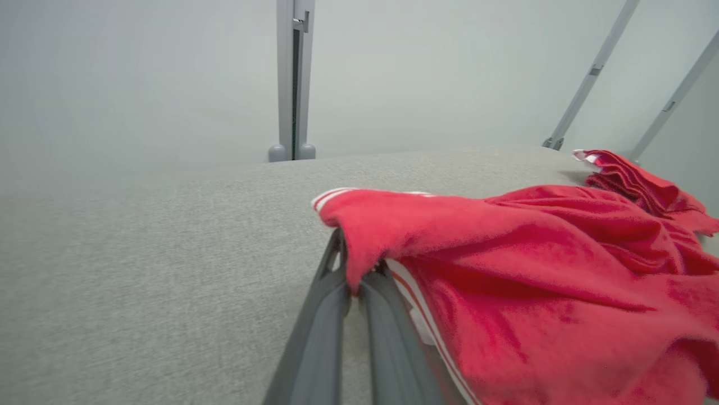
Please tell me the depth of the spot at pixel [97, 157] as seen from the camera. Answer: 50.3 centimetres.
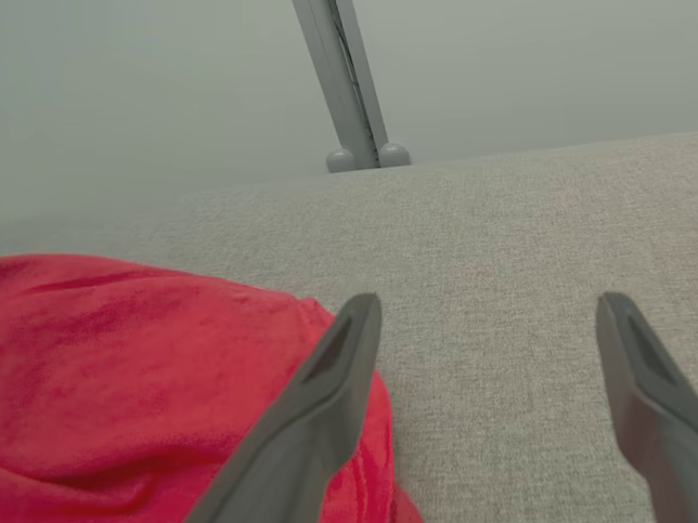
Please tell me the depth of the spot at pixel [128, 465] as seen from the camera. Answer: 17.9 centimetres.
